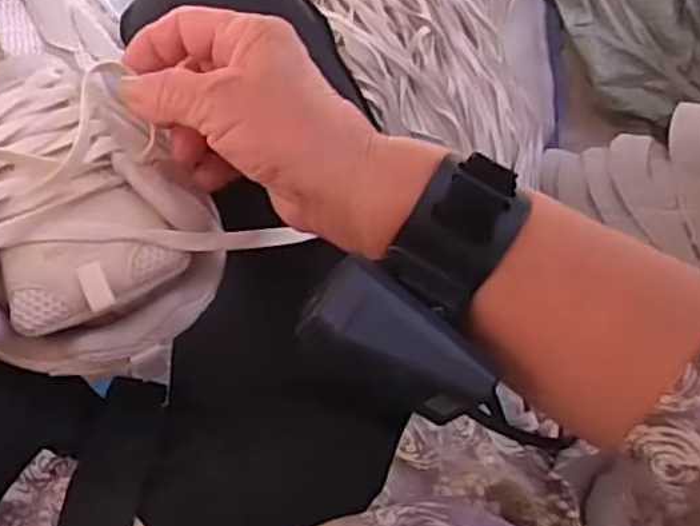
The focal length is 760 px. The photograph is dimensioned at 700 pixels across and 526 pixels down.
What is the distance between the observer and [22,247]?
311mm

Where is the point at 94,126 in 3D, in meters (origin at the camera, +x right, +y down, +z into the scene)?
(-0.114, -0.060, 0.328)

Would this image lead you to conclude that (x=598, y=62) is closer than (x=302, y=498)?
No

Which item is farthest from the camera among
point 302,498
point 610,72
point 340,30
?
point 610,72

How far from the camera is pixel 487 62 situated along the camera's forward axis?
2.773 feet

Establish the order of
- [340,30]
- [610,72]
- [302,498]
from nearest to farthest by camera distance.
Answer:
[302,498], [340,30], [610,72]

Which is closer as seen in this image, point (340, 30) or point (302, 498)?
point (302, 498)

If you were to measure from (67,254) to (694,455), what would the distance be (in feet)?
0.81

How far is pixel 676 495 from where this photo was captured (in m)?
0.27

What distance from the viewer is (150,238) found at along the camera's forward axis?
0.33 meters

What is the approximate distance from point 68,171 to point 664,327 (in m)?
0.23

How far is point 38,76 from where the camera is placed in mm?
335

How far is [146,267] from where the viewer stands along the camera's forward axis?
0.33m

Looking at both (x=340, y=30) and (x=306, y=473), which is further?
(x=340, y=30)

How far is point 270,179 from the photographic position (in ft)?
0.96

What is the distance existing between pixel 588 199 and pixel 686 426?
62.5cm

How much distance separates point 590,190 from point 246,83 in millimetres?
636

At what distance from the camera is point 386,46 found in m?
0.80

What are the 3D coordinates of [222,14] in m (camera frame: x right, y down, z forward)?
(-0.055, -0.104, 0.321)

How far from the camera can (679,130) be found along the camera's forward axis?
81.8 cm

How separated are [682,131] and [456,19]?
0.828 ft

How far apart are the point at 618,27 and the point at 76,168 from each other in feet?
2.50

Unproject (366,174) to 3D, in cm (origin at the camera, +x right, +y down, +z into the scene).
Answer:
(0.4, -3.2, 28.3)
